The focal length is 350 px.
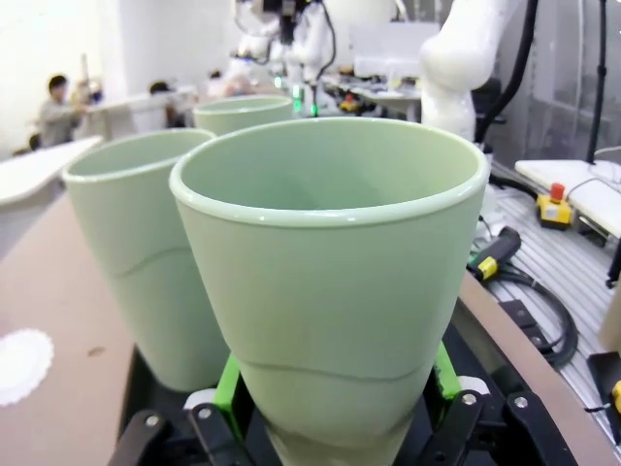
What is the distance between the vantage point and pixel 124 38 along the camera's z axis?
2766 millimetres

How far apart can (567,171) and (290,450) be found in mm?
1095

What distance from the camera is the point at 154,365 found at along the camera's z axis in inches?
8.22

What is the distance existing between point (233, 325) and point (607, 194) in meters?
1.038

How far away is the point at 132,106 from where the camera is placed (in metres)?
3.020

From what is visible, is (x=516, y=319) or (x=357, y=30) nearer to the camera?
(x=516, y=319)

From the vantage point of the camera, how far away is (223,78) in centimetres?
185.4

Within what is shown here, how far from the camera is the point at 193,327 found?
19.4 cm

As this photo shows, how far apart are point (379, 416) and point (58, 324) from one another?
1.053 feet

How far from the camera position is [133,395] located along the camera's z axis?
8.03 inches

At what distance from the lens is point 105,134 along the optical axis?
313.4 cm

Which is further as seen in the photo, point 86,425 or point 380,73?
point 380,73

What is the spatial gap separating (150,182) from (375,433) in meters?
0.132

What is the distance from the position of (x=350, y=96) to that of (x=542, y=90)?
196.6 centimetres

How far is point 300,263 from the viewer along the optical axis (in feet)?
0.206

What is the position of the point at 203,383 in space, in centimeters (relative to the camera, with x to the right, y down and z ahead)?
(-7.3, 9.8, 22.0)

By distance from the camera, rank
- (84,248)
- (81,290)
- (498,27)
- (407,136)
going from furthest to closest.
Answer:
(498,27)
(84,248)
(81,290)
(407,136)

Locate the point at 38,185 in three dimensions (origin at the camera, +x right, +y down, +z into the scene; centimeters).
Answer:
(-72.1, -14.1, 73.4)

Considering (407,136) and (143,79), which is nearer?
(407,136)

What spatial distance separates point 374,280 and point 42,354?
0.319 m

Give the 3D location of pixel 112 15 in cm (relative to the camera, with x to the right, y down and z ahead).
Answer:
(-190.4, -214.6, 252.4)

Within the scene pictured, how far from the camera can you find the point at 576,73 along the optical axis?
203.5cm

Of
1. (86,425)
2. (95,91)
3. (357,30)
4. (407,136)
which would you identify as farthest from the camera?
(95,91)
